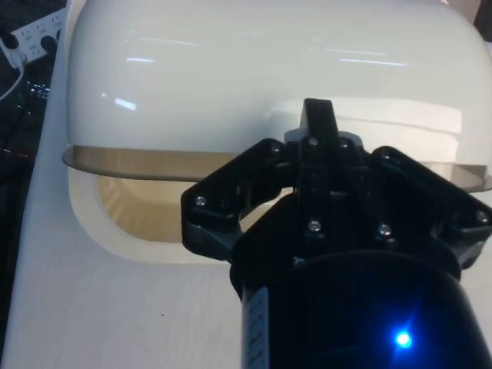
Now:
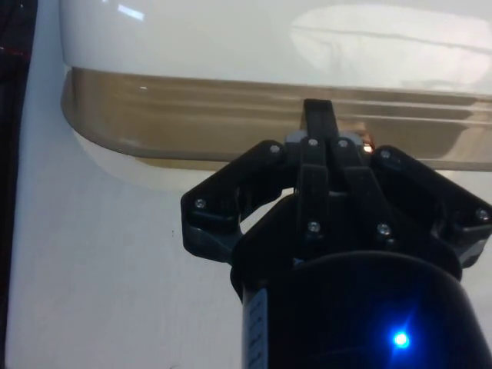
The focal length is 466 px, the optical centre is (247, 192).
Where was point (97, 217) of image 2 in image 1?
[89, 299]
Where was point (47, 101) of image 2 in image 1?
[49, 190]
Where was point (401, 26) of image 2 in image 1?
[344, 112]
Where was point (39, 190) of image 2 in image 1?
[35, 274]
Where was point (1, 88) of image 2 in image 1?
[5, 188]
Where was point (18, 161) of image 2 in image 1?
[17, 247]
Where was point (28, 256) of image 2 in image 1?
[19, 341]
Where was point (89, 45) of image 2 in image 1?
[91, 130]
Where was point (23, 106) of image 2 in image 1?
[27, 195]
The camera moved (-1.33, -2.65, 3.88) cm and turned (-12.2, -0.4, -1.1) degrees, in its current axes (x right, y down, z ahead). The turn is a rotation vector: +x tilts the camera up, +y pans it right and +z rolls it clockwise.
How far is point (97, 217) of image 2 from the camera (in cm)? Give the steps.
Same point in image 1: (89, 299)
Lens distortion: small
Corrected for the turn = (89, 299) rotated by (12.2, 0.4, 1.1) degrees = (95, 195)
Shift in y = 195 - 217 = -22 px
Pixels from centre = 195 - 192 = 3 px
Depth = (focal length * move down - pixels from centre * move ahead) / shift = (466 * (-2.65) - 3 * 3.88) / (-22) = (-1234.9 - 11.64) / (-22) = -1246.54 / (-22) = 56.7 cm
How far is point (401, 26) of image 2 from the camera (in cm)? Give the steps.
Same point in image 1: (344, 112)
Lens distortion: small
Corrected for the turn = (344, 112) rotated by (12.2, 0.4, 1.1) degrees = (356, 6)
Shift in x = 356 - 401 = -45 px
Pixels from centre = 356 - 247 = 109 px
Depth = (focal length * move right - pixels from centre * move ahead) / shift = (466 * (-1.33) - 109 * 3.88) / (-45) = (-619.78 - 422.92) / (-45) = -1042.7 / (-45) = 23.2 cm
